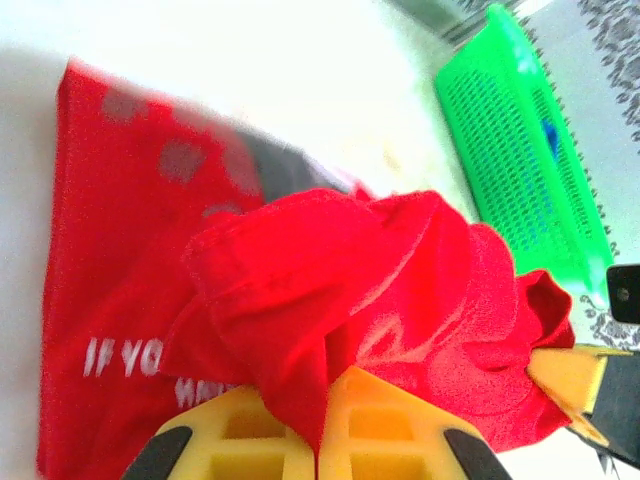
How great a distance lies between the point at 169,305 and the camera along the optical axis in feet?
0.49

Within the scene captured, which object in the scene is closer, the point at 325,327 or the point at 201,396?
the point at 325,327

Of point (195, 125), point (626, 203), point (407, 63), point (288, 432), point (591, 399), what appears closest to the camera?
point (288, 432)

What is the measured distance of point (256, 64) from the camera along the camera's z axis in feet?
0.87

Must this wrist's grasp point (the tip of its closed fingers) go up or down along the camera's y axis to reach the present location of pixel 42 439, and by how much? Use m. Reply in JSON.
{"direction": "down", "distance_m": 0.027}

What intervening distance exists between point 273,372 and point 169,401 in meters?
0.09

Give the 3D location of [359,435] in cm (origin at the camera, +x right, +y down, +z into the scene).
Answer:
(0.8, 3.5, 7.2)

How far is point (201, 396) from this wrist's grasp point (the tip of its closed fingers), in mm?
66

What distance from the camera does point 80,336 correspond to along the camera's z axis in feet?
0.43

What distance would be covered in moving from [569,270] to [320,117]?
31.1 centimetres

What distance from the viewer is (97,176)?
151mm

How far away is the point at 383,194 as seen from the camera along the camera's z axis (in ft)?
1.10

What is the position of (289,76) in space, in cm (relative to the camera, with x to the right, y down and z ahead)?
(-1.7, -12.2, 28.7)

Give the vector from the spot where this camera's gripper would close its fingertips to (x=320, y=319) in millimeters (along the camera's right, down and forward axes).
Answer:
(0, -21, -25)

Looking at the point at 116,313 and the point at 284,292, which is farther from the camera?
the point at 116,313

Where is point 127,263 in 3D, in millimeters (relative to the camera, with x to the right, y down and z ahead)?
(-70, 8, 148)

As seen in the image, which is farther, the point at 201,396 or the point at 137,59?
the point at 137,59

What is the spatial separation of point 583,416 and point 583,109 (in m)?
0.55

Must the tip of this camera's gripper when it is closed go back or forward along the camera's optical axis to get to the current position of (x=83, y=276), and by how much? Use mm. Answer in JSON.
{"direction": "forward", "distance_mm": 45}

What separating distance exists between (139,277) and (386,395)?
0.357 feet

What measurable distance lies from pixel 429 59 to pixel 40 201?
0.52 metres

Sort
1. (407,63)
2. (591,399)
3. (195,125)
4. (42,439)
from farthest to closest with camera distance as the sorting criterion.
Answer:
(407,63) > (591,399) > (195,125) > (42,439)

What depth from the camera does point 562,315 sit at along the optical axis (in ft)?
0.76

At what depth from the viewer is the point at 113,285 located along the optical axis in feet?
0.47

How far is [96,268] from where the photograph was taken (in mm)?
142

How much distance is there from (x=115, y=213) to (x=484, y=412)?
0.20 m

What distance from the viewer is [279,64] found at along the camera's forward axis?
283 millimetres
